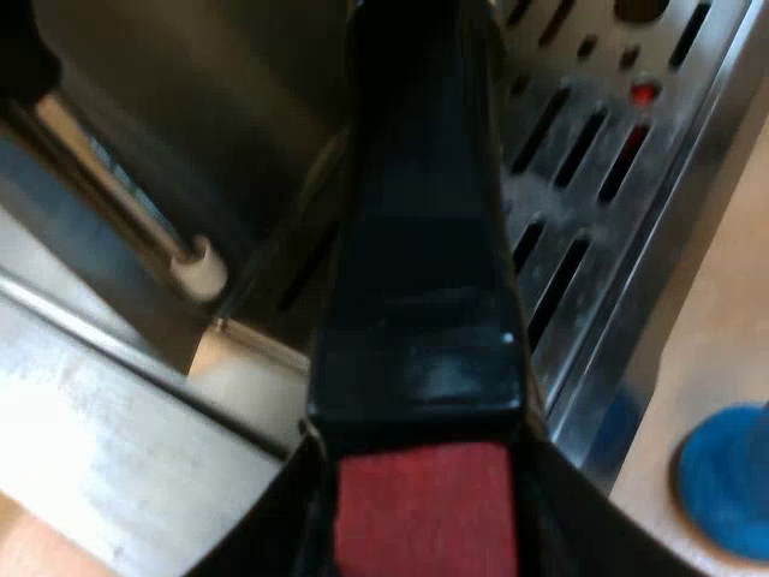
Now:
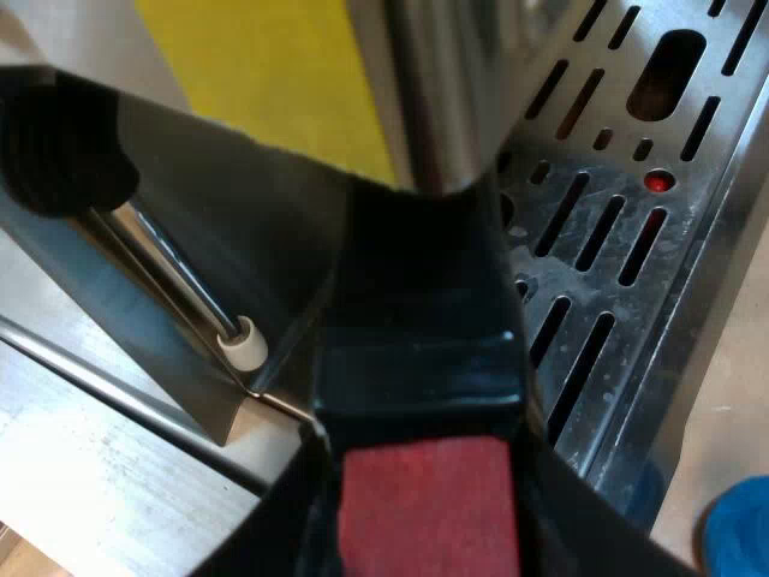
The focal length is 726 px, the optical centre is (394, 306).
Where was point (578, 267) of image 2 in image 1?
[556, 183]
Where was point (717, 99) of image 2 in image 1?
[708, 3]
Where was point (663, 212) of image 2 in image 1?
[646, 126]
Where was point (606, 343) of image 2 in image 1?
[580, 266]
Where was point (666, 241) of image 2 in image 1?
[647, 157]
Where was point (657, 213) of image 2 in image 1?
[640, 128]
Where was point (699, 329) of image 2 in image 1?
[679, 251]
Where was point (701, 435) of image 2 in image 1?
[679, 361]
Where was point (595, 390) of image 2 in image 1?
[567, 314]
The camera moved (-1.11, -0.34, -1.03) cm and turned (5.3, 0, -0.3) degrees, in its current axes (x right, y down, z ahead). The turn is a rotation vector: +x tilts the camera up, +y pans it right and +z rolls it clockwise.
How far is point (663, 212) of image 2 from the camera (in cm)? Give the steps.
In image 1: (646, 126)
Lens distortion: small
Without the rotation = (646, 126) rotated by (-5.3, 0, 0.3) degrees = (642, 197)
Disparity in x = 642 - 663 = -21 px
Pixels from centre = 642 - 394 = 248 px
Depth = (focal length · move right - pixels from centre · move ahead) / disparity = (726 · (-1.11) - 248 · (-1.03)) / (-21) = (-805.86 - (-255.44)) / (-21) = -550.42 / (-21) = 26.2 cm
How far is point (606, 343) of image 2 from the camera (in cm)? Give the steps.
In image 1: (580, 266)
Lens distortion: small
Without the rotation = (580, 266) rotated by (-5.3, 0, 0.3) degrees = (580, 334)
Disparity in x = 580 - 606 = -26 px
Pixels from centre = 580 - 394 = 186 px
Depth = (focal length · move right - pixels from centre · move ahead) / disparity = (726 · (-1.11) - 186 · (-1.03)) / (-26) = (-805.86 - (-191.58)) / (-26) = -614.28 / (-26) = 23.6 cm
